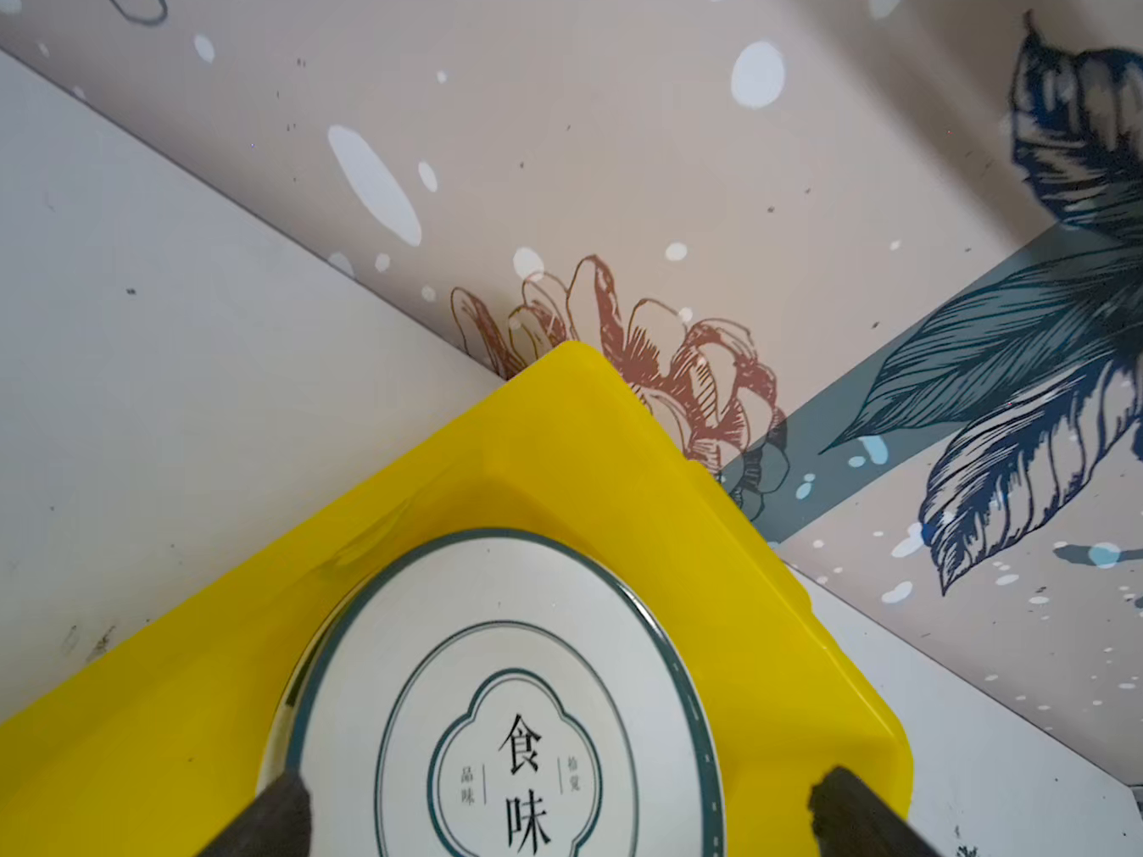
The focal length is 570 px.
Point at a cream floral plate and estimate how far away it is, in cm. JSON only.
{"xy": [493, 731], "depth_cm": 21.8}
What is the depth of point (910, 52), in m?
0.233
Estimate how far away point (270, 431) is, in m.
0.271
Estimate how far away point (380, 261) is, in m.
0.346
